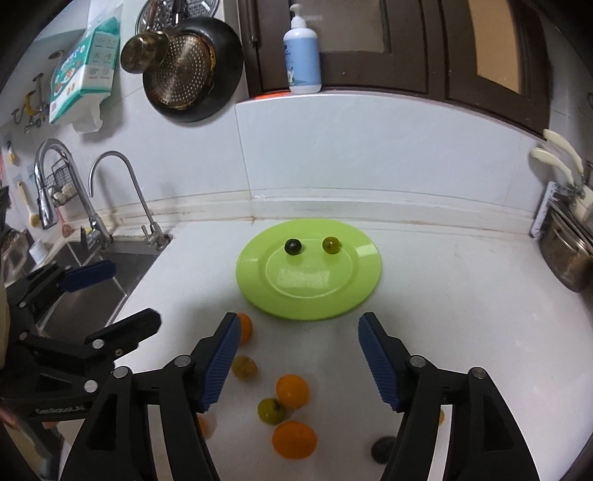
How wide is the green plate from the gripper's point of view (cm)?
21.5 cm or so.
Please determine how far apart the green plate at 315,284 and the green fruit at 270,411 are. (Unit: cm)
It's about 18.7 cm.
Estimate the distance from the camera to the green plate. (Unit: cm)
Its depth is about 32.3 cm.
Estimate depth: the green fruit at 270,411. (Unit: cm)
About 17.7 cm.
